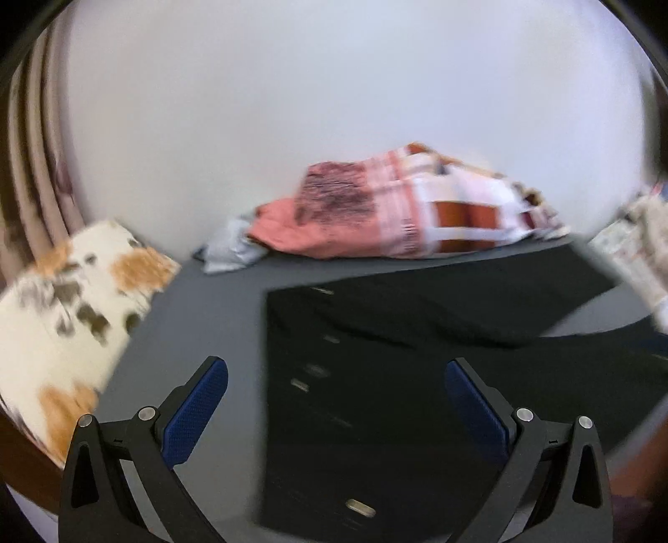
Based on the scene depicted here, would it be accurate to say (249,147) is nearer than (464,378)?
No

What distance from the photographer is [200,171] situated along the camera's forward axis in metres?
0.652

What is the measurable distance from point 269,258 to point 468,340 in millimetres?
488

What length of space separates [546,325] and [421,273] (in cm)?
21.1

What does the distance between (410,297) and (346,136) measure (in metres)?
0.457

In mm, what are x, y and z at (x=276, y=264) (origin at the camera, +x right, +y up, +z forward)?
(-131, 40, 578)

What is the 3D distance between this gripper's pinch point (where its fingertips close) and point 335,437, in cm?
10.9

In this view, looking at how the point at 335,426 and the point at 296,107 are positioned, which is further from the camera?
the point at 296,107

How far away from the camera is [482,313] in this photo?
293 millimetres

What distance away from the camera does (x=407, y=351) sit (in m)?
0.272

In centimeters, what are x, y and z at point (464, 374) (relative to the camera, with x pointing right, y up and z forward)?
(5.4, -3.8, 9.2)

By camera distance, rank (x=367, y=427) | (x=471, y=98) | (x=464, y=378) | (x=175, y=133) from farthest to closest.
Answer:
1. (x=175, y=133)
2. (x=471, y=98)
3. (x=367, y=427)
4. (x=464, y=378)

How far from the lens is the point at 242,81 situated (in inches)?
20.13

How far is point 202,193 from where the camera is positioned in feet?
2.259

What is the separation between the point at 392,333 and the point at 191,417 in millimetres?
251

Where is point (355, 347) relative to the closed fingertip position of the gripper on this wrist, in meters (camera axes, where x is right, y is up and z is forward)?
(0.025, -0.040, 0.158)

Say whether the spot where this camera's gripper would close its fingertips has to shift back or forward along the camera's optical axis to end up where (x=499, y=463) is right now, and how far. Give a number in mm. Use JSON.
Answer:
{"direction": "back", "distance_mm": 78}

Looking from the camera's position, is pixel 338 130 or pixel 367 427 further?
pixel 338 130

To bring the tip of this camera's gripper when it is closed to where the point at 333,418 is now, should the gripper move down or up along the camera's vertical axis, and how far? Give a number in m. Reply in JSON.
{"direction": "down", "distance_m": 0.085}

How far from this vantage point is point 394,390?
0.225 meters

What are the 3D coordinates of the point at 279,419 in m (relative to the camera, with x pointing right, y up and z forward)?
(-0.050, -0.125, 0.207)

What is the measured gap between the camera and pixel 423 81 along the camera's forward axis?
18.69 inches

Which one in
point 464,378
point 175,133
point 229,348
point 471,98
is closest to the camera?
point 464,378

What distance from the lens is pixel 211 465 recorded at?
0.172m

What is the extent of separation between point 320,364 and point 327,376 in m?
0.021

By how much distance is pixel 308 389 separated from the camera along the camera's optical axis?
0.237m

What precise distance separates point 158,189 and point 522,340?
3.241 feet
